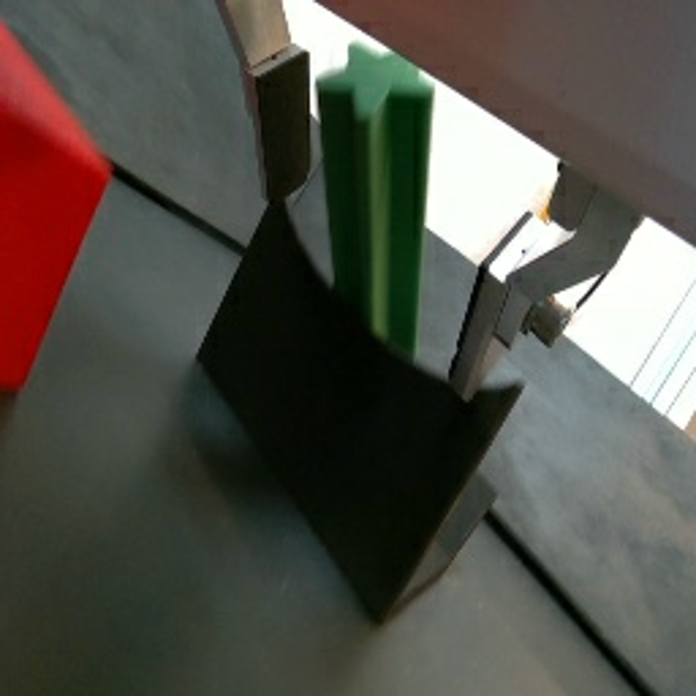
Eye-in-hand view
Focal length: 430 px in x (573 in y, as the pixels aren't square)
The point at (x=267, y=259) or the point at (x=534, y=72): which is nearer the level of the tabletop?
Of the point at (x=267, y=259) and the point at (x=534, y=72), the point at (x=267, y=259) is lower.
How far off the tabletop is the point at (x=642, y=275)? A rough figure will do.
Measured up from the tabletop, the point at (x=642, y=275) is at 25cm.
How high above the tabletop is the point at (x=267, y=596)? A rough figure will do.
Measured up from the tabletop, the point at (x=267, y=596) is at 0cm.
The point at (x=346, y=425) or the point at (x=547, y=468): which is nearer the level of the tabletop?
The one that's lower is the point at (x=346, y=425).
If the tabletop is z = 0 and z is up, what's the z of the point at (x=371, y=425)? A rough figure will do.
Relative to the tabletop, the height of the point at (x=371, y=425) is 4cm.
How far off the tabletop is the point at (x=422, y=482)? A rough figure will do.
Measured up from the tabletop, the point at (x=422, y=482) is at 4cm.
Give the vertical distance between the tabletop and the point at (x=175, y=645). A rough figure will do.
The point at (x=175, y=645) is 0cm above the tabletop.
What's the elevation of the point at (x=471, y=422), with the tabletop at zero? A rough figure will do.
Relative to the tabletop, the height of the point at (x=471, y=422) is 6cm.
